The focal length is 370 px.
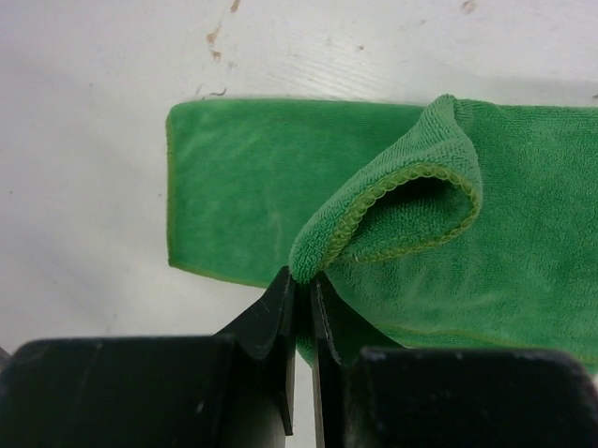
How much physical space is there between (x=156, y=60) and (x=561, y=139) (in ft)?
0.997

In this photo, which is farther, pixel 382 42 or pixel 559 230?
pixel 382 42

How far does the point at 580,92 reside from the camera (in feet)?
0.668

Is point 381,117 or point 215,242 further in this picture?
point 215,242

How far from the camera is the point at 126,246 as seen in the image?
0.371 meters

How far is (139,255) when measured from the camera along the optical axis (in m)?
0.366

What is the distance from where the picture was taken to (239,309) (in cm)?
33.0

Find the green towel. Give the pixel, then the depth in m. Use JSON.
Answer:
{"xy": [253, 178], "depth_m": 0.293}

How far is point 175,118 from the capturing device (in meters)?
0.312

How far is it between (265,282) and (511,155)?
20.0 cm

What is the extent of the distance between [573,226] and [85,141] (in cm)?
40.8

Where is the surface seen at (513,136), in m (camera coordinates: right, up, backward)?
(0.124, 0.051, -0.210)

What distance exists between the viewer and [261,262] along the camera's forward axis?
0.998ft

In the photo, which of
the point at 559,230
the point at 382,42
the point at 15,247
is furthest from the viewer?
the point at 15,247

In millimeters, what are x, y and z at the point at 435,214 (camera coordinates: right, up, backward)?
(52, 4, -140)

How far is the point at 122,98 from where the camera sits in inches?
13.24

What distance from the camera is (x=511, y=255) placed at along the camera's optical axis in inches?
8.65

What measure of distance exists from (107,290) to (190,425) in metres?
0.419
